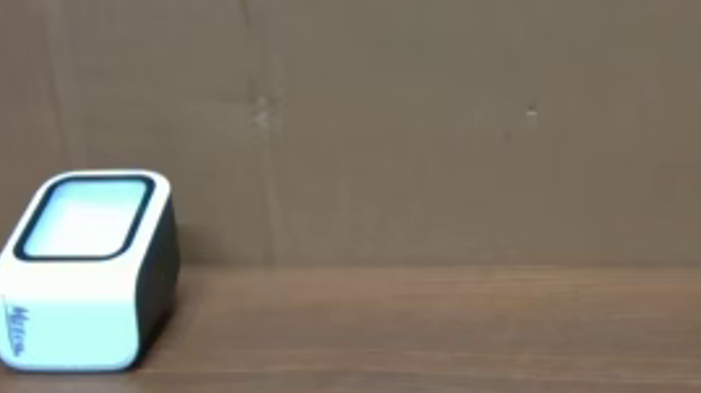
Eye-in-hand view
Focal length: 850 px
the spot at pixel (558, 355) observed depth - 499 mm
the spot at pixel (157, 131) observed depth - 651 mm
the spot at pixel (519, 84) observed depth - 592 mm
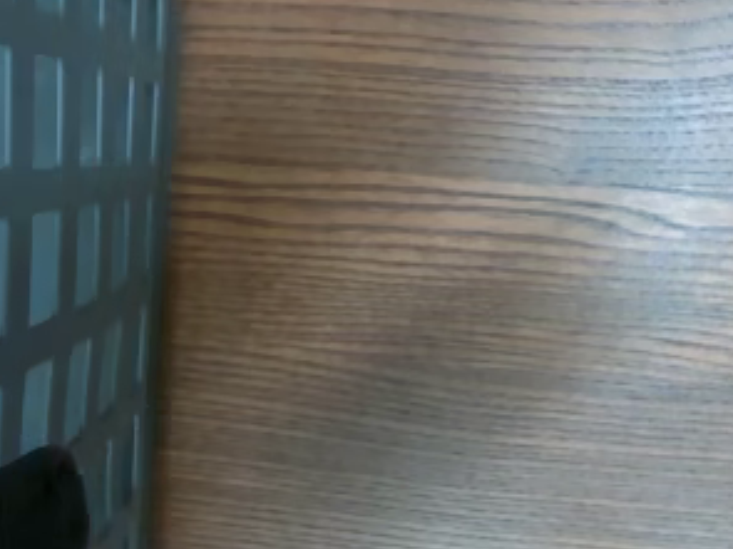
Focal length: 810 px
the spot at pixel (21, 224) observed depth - 197 mm
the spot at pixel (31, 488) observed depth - 94 mm
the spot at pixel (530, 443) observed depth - 313 mm
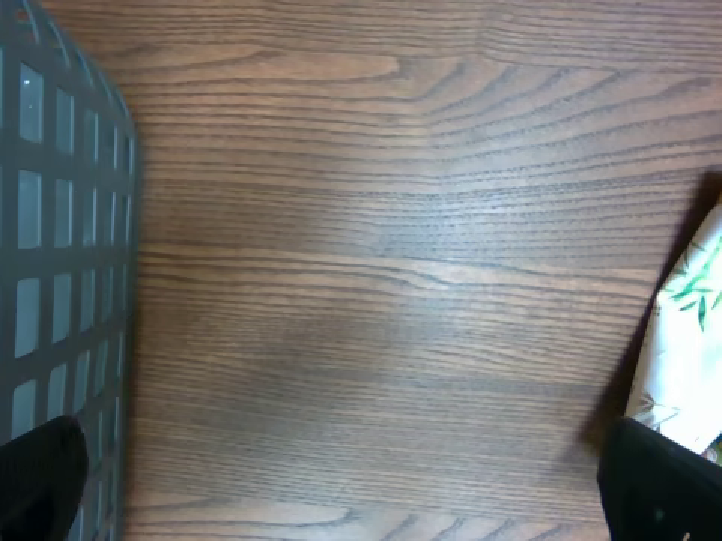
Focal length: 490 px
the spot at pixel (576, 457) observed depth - 315 mm
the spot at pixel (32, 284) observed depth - 165 mm
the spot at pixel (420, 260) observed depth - 308 mm
